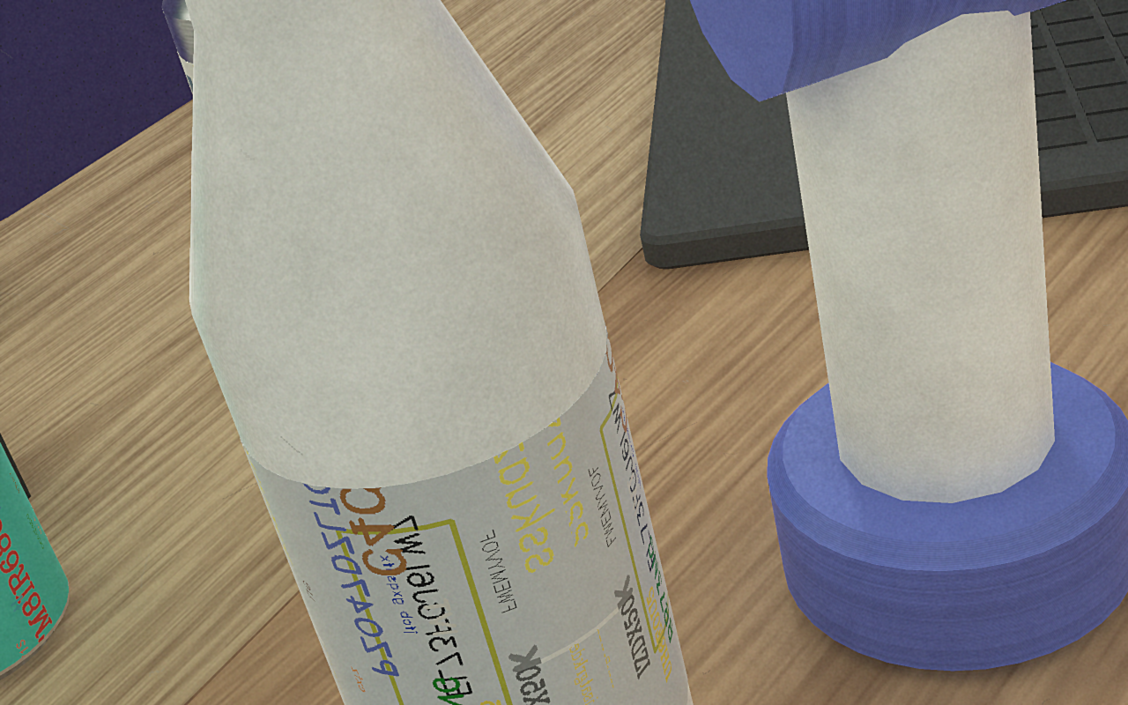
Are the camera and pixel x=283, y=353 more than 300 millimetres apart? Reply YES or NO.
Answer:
NO
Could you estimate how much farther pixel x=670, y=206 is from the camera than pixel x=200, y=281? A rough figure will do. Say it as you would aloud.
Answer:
Two hundred seventy-nine millimetres
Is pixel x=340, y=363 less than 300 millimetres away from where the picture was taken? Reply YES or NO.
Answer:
YES
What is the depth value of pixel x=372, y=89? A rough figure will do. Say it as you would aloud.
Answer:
Two hundred seven millimetres
